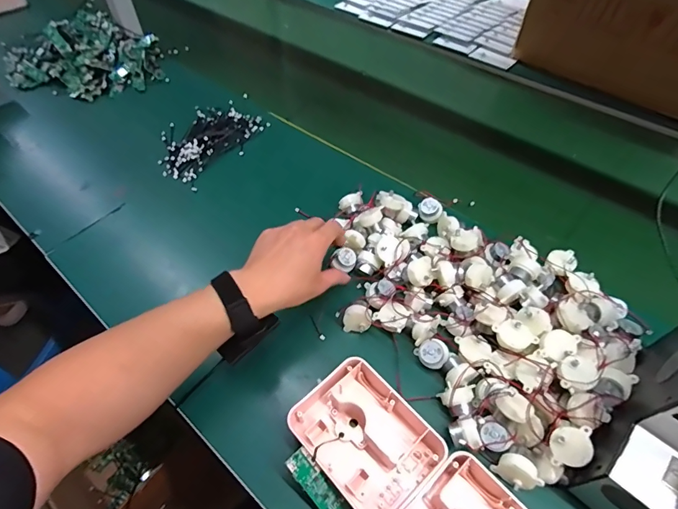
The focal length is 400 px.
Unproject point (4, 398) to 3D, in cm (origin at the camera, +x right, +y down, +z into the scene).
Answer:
(-26.7, 11.5, 30.5)

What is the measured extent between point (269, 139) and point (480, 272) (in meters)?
0.419

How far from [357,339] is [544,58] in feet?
2.276

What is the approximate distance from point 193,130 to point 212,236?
203 mm

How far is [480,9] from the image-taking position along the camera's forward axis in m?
0.975

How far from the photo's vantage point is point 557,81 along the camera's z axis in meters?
0.812

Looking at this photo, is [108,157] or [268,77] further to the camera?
[268,77]

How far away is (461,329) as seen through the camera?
0.448 m

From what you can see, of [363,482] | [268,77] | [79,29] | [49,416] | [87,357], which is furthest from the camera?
[268,77]

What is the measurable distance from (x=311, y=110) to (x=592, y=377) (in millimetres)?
1200

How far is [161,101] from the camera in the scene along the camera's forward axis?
2.494 ft

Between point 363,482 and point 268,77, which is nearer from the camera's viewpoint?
point 363,482

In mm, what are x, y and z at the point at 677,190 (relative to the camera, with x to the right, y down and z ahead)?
(729, -137, 904)

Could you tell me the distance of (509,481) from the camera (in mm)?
375

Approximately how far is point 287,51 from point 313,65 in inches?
3.54

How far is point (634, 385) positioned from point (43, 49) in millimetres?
1113

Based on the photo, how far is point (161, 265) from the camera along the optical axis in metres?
0.626

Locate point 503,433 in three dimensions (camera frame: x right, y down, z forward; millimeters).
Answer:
(152, 167, 379)

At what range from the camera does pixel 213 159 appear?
660 mm

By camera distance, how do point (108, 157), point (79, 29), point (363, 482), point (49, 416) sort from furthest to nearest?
point (79, 29) > point (108, 157) > point (363, 482) > point (49, 416)

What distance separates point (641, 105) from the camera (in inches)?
29.34

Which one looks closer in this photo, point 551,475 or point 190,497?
point 551,475

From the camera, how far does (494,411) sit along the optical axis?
0.393 m
